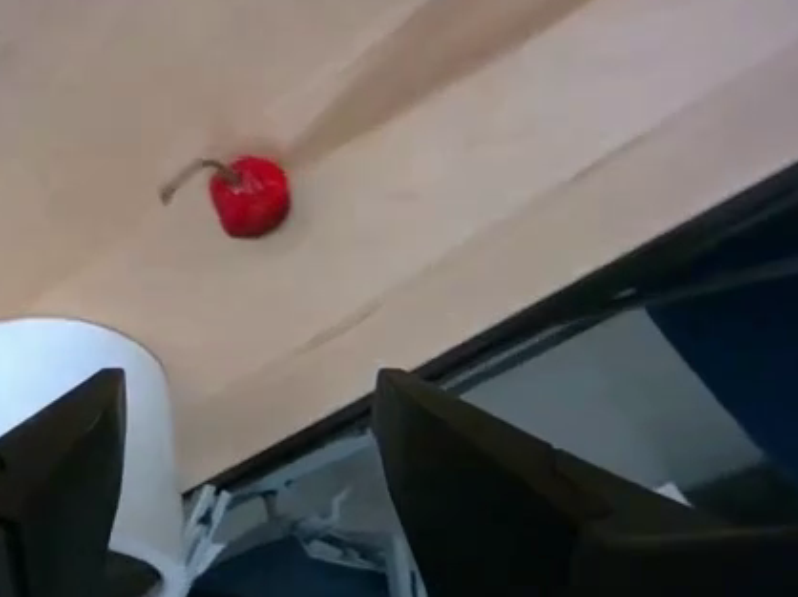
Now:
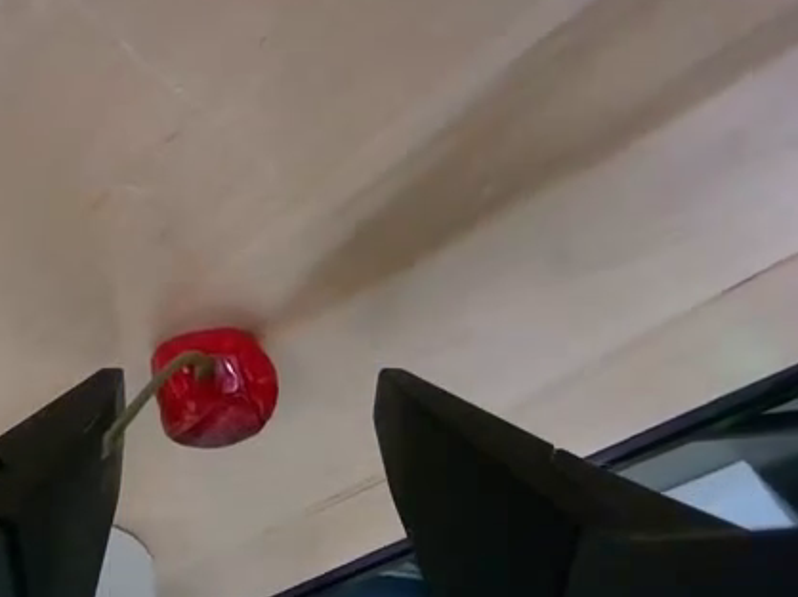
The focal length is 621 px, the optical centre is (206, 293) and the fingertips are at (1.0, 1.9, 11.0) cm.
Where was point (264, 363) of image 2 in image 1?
[281, 181]
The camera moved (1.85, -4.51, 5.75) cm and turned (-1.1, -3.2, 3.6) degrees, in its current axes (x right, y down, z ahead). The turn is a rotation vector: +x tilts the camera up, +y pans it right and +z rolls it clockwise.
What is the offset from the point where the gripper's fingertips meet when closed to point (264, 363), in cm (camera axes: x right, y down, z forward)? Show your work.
Same point in image 1: (281, 181)
Lens distortion: small
Without the rotation = (281, 181) rotated by (1.1, 3.2, -3.6) degrees = (309, 162)
Shift in y = 162 - 363 = -201 px
Pixels from centre = 162 - 293 = -131 px
Depth = (focal length * move down - pixels from centre * move ahead) / shift = (621 * (-4.51) - (-131) * 5.75) / (-201) = (-2800.71 - (-753.25)) / (-201) = -2047.46 / (-201) = 10.2 cm
Right of the camera = (x - centre x) * depth / focal length = (264 - 206) * 10.2 / 621 = 1.0 cm
Down from the camera = (y - centre y) * depth / focal length = (363 - 293) * 10.2 / 621 = 1.1 cm
Offset = (right, down, depth) - fingertips = (1.0, 1.1, 10.2) - (1.0, 1.9, 11.0) = (0.0, -0.8, -0.8) cm
Would closing now pinch that exact spot? yes
